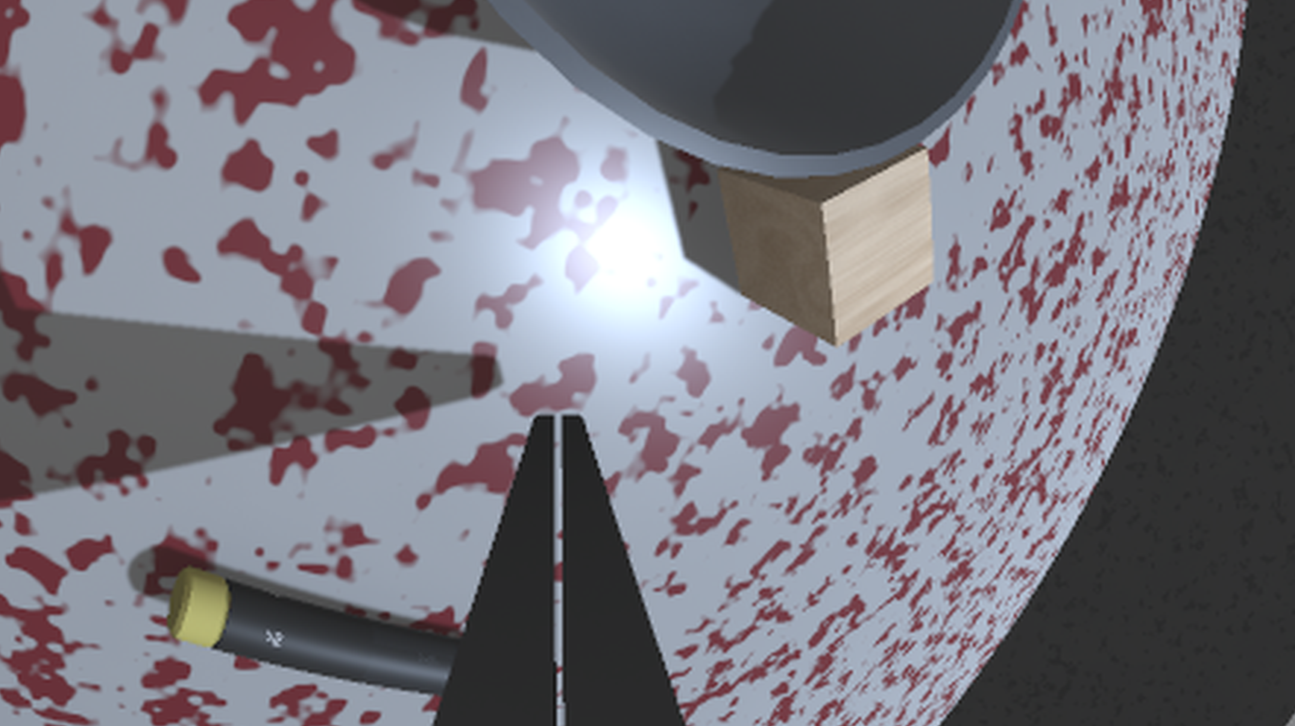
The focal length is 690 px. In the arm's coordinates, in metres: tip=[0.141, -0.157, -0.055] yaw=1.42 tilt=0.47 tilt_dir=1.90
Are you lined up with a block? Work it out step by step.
Block: at (833, 241)
Where the gripper would land: (530, 389)
Gap right in the picture ≈ 0.044 m
Gap up in the picture ≈ 0.033 m
Picture right, in the arm's axes = (cos(yaw), sin(yaw)) = (cos(1.42), sin(1.42)) = (0.150, 0.989)
Picture up, in the arm's axes = (-sin(yaw), cos(yaw)) = (-0.989, 0.150)
Move = gap right · picture right + gap up · picture up = 0.044 · (0.150, 0.989) + 0.033 · (-0.989, 0.150) = (-0.026, 0.048) m
Goal = tip + move = (0.141, -0.157) + (-0.026, 0.048) = (0.115, -0.109) m
Distance to move = √((-0.026)² + 0.048²) = 0.055 m
Lined up (within 0.02 m)? 0.055 ≥ 0.02, so no
